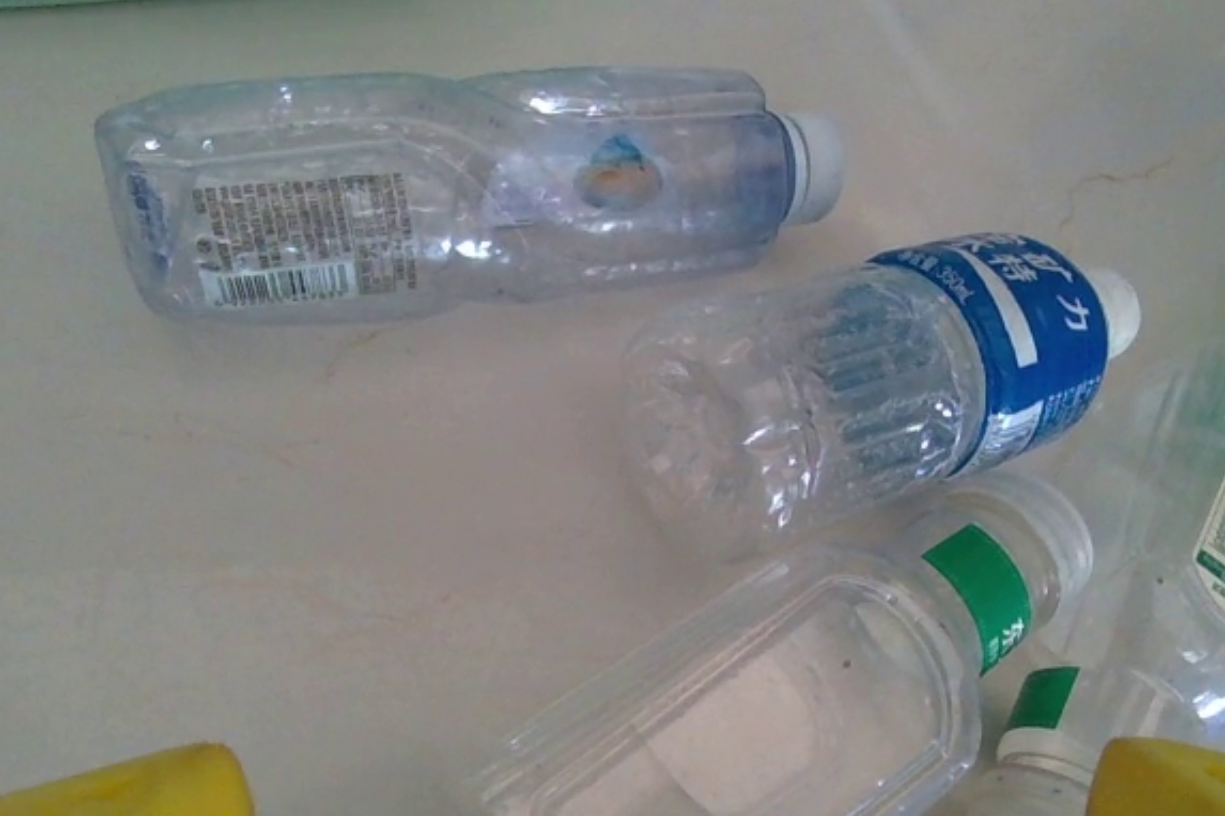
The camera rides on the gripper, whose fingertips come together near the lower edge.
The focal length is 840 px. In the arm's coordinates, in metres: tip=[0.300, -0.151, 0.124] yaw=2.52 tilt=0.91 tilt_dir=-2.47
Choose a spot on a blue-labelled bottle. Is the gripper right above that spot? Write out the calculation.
Blue-labelled bottle: at (787, 409)
Spot straight below the gripper: (558, 806)
Offset right in the image ≈ 0.043 m
Offset up in the image ≈ 0.076 m
Image right, in the arm's axes = (cos(yaw), sin(yaw)) = (cos(2.52), sin(2.52)) = (-0.813, 0.582)
Image up, in the arm's axes = (-sin(yaw), cos(yaw)) = (-0.582, -0.813)
Move = offset right × image right + offset up × image up = 0.043 × (-0.813, 0.582) + 0.076 × (-0.582, -0.813) = (-0.079, -0.037) m
Goal = tip + move = (0.300, -0.151) + (-0.079, -0.037) = (0.221, -0.188) m
Distance to move = √((-0.079)² + (-0.037)²) = 0.087 m
Lined up (within 0.02 m)? 0.087 ≥ 0.02, so no
